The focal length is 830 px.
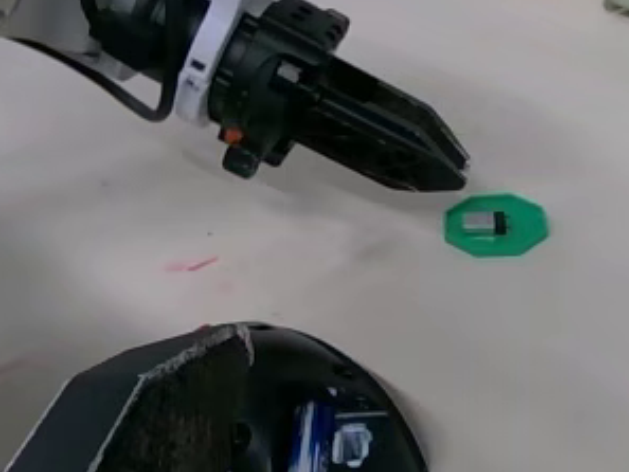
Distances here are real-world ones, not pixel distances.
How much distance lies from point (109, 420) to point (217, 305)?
27.6cm

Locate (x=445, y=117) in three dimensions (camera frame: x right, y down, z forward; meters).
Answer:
(0.073, -0.066, 0.458)

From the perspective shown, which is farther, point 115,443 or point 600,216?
point 600,216

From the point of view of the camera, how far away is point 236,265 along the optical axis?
14.43 inches

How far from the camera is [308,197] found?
406 mm

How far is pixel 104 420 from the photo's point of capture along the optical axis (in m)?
0.070

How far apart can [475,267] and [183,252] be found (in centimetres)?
13.1

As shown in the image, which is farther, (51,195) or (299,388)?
(51,195)

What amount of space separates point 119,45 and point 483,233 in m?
0.169

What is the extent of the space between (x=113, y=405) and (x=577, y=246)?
0.300m

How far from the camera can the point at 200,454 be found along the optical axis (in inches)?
3.37

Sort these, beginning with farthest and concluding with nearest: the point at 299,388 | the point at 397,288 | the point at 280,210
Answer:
the point at 280,210 → the point at 397,288 → the point at 299,388

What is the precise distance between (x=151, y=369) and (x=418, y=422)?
0.684ft

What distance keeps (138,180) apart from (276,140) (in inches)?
4.76

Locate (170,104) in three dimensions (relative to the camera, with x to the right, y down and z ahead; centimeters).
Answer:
(-5.9, -5.4, 36.2)

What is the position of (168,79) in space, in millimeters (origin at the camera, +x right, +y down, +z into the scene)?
(-58, -63, 351)

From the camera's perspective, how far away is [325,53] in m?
0.333

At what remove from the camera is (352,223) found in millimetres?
383

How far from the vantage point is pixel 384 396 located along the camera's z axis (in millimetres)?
260

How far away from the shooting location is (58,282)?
0.374 m

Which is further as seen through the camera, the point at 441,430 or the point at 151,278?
the point at 151,278

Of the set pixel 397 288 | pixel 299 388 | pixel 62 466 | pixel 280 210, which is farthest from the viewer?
pixel 280 210

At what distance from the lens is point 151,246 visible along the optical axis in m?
0.389
